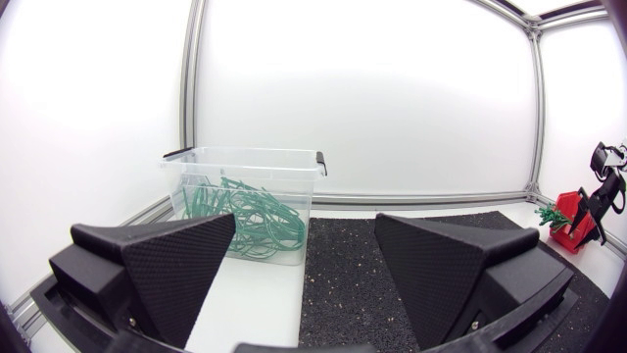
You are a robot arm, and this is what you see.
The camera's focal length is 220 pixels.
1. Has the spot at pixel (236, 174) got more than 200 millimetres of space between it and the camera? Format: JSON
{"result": true}
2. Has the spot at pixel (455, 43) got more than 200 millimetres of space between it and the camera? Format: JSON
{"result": true}
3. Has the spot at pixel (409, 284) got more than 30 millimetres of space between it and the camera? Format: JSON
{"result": true}
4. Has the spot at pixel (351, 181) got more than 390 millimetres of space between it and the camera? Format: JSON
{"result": true}
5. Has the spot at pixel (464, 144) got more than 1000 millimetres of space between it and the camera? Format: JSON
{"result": false}
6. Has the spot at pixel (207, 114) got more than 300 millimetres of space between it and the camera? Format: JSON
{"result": true}
